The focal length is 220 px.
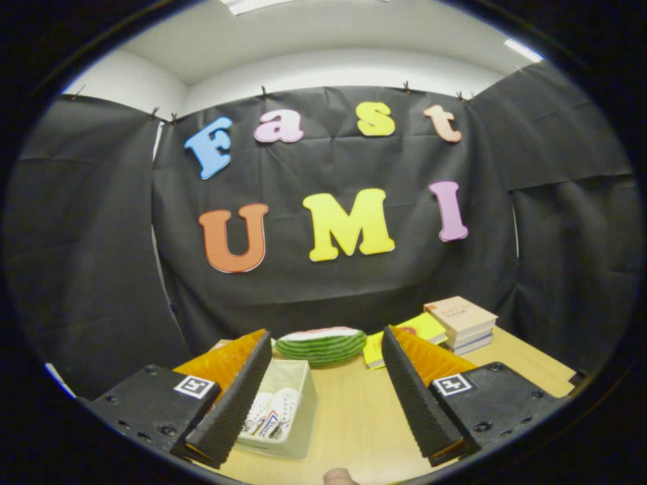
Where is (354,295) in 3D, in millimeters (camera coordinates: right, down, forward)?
(127, 246, 851)

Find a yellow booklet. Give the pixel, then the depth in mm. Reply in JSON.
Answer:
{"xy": [420, 329], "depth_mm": 613}

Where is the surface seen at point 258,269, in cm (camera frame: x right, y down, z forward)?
(-26.5, 12.7, 85.3)

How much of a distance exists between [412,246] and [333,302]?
0.414 meters

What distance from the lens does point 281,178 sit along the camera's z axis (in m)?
0.852

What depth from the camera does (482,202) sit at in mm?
823

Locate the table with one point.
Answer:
(360, 417)

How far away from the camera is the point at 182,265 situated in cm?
82.5

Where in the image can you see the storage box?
(299, 421)

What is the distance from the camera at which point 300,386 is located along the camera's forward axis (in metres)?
0.320

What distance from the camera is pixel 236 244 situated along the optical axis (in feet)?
2.801

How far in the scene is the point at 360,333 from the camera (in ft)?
2.137

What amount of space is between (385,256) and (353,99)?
2.852 ft

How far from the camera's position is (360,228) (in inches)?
33.83

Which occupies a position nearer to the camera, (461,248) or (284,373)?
(284,373)

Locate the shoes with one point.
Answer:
(272, 412)

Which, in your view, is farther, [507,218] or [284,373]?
[507,218]

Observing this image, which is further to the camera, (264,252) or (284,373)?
(264,252)

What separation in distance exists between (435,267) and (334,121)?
2.833ft

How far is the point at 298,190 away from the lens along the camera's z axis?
0.853 metres

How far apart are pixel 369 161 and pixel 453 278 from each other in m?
0.705
